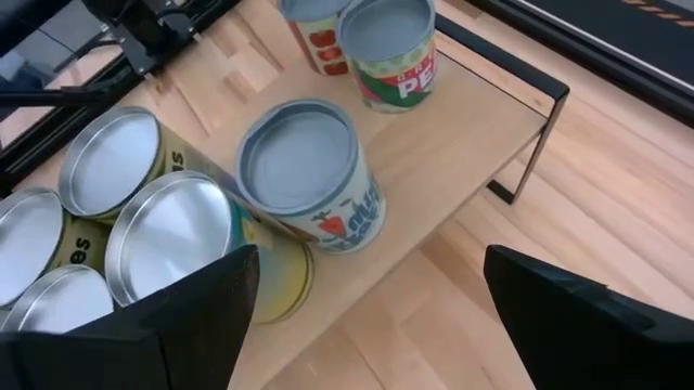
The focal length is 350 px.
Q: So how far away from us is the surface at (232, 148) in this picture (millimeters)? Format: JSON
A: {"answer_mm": 299}
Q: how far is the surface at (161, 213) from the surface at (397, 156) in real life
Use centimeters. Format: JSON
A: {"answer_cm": 16}
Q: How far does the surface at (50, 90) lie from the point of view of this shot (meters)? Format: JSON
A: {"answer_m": 0.55}
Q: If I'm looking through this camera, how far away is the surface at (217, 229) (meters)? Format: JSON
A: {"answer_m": 0.16}
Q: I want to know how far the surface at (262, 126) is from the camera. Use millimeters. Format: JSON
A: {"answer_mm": 186}
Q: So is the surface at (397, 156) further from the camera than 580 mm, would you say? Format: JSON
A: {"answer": false}
